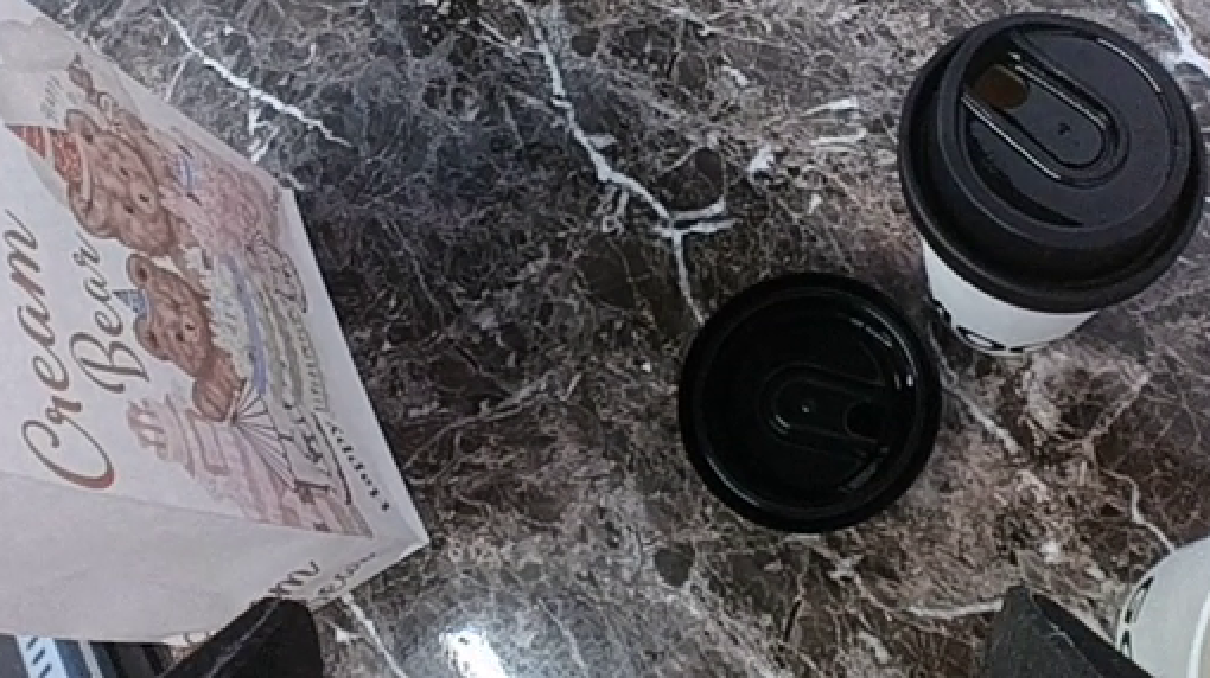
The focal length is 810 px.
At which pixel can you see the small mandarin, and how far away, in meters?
I can't spot any small mandarin.
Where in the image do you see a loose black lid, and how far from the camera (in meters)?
(807, 399), 0.281 m
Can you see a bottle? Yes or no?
No.
